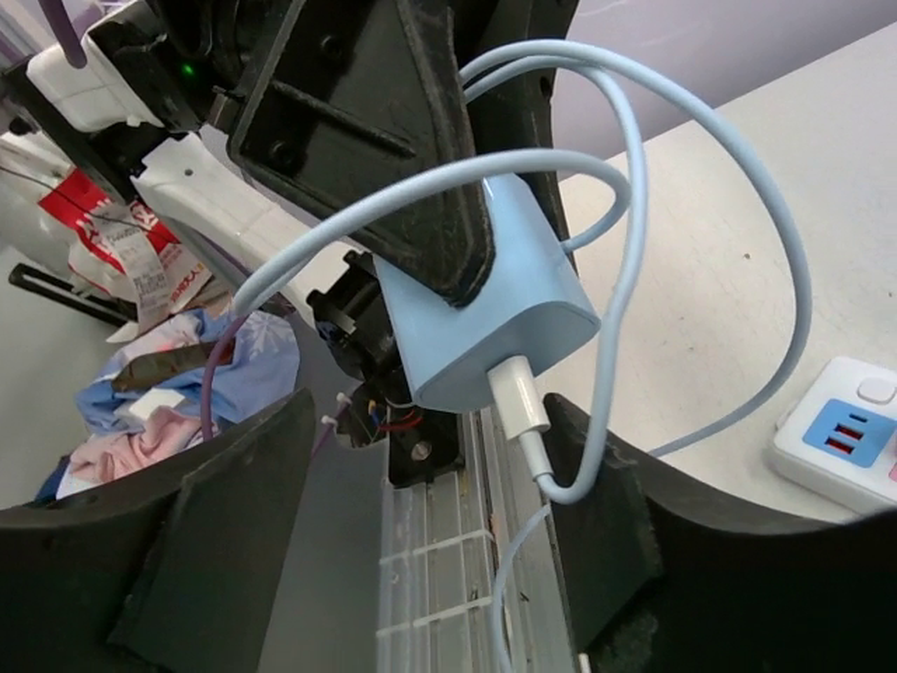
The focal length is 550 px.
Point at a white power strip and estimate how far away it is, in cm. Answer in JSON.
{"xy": [836, 442], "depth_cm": 29.8}
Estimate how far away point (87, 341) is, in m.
1.776
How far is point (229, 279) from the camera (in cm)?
79.1
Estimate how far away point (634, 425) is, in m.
0.402
